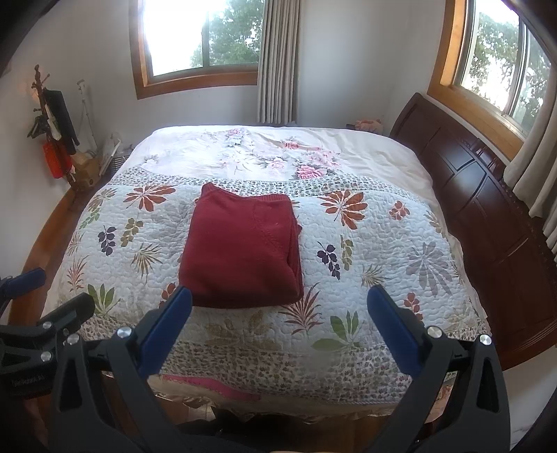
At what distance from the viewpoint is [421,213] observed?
78.1cm

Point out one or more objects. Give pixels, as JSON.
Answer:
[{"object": "dark wooden headboard", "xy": [487, 209]}]

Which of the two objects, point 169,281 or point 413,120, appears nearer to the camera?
point 169,281

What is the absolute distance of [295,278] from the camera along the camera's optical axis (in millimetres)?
528

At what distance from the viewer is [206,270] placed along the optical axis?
0.53 metres

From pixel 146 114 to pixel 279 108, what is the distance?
5.758ft

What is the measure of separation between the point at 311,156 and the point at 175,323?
144.6 centimetres

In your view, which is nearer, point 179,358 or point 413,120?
point 179,358

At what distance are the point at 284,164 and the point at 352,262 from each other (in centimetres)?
89.2

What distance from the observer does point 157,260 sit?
2.114 ft

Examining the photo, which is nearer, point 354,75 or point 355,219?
point 355,219

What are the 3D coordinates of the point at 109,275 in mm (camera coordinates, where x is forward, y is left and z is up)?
(570, 592, -148)

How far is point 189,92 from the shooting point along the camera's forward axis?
1.99m

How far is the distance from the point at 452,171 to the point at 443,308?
0.92m

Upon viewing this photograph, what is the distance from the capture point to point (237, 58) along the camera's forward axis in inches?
73.31

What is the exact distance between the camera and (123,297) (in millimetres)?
550

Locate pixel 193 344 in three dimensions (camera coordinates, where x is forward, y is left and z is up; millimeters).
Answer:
(544, 255, -332)

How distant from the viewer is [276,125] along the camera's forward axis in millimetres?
2253
